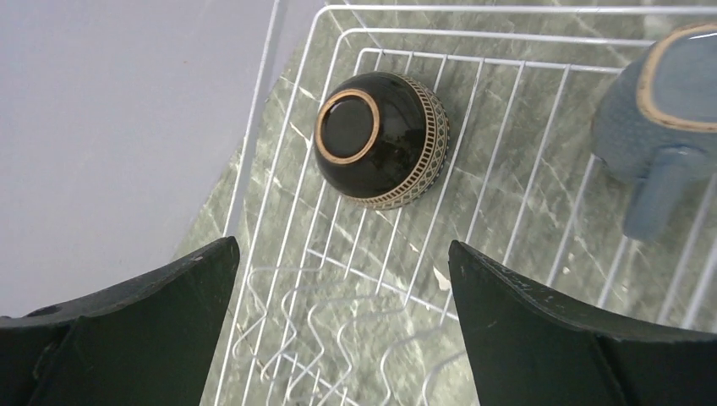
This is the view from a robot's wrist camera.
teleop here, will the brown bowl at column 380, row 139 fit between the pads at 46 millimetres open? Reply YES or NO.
NO
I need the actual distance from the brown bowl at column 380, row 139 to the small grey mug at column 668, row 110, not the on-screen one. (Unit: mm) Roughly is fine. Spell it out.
one hundred fifty millimetres
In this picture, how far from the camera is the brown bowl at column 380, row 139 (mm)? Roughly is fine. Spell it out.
two hundred forty-seven millimetres
